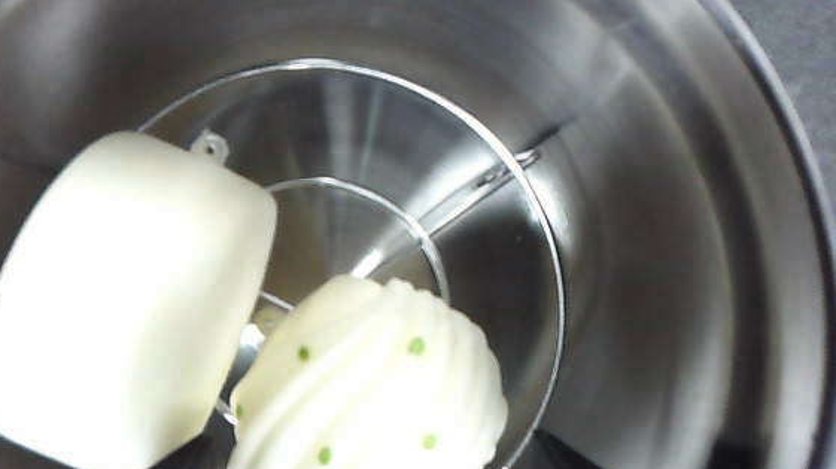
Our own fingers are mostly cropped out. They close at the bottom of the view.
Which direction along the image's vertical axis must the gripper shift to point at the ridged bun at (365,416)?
up
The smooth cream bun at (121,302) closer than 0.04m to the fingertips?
no
